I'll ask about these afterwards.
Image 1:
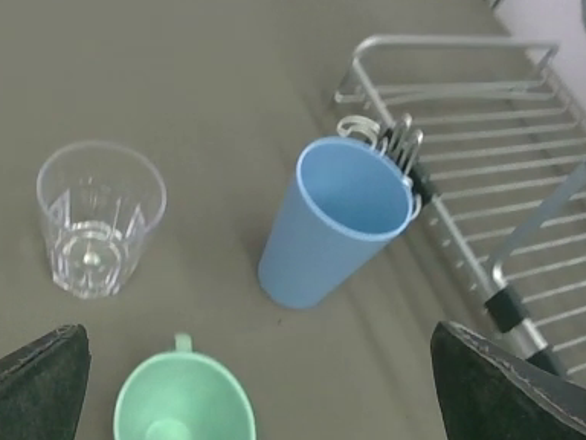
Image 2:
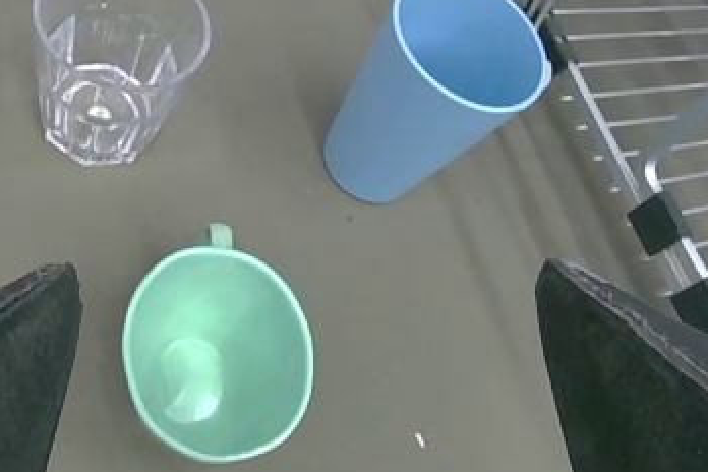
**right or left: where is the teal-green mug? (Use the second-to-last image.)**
left

